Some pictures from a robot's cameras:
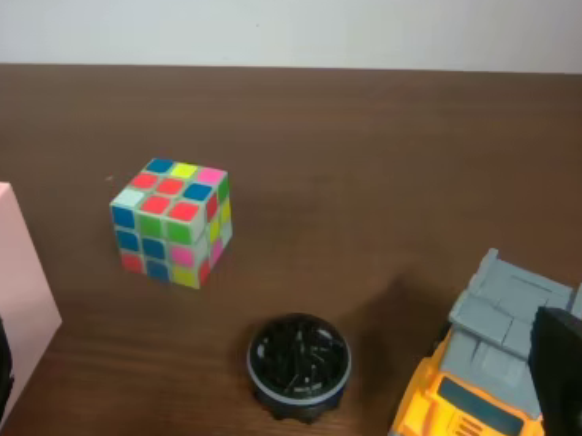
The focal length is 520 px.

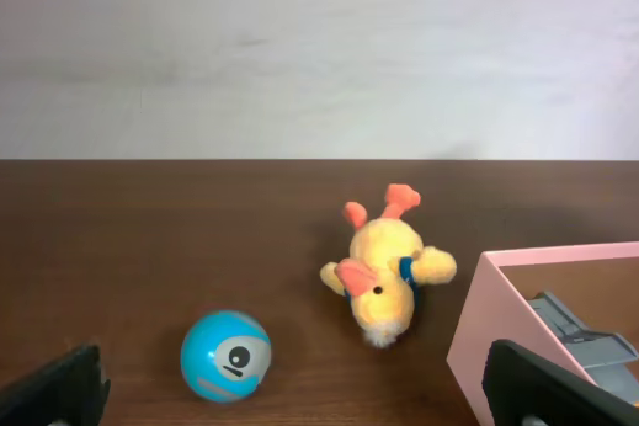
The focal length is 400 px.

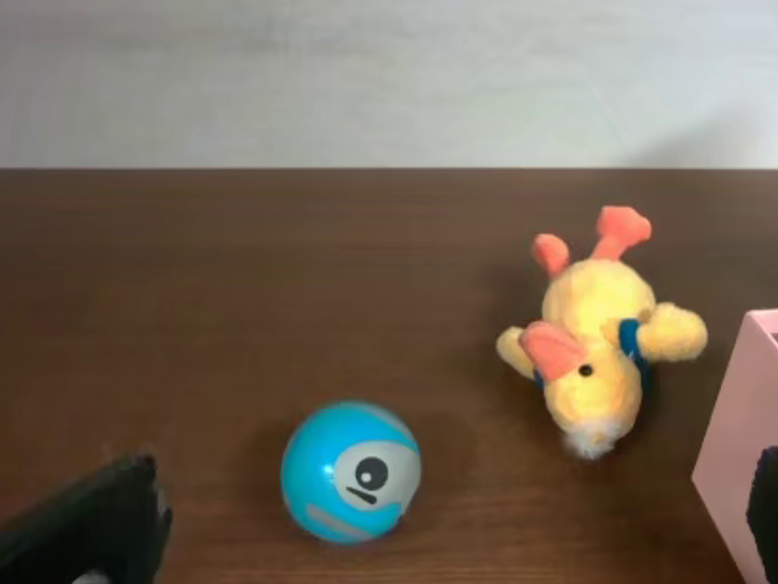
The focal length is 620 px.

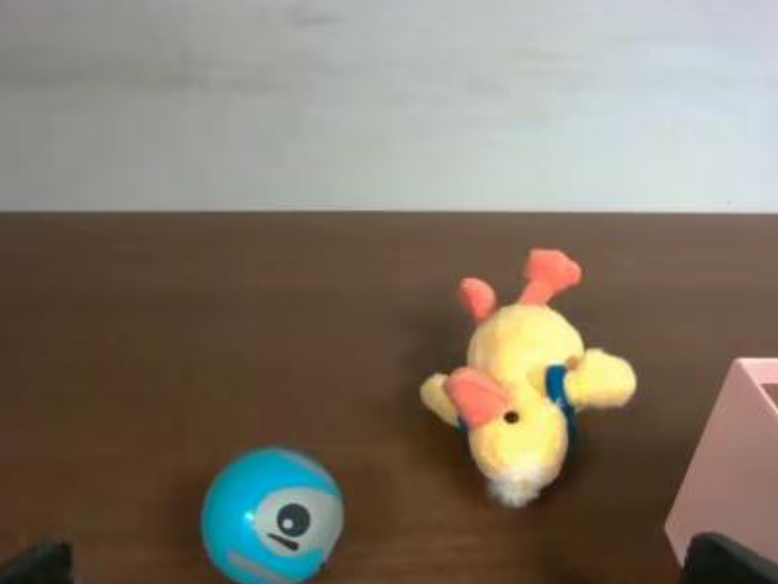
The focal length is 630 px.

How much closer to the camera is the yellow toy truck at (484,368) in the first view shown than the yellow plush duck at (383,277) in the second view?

4.6 inches

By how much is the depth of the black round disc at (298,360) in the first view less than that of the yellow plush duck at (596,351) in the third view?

2.3 inches

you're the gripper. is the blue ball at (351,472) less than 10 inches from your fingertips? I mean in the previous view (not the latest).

yes

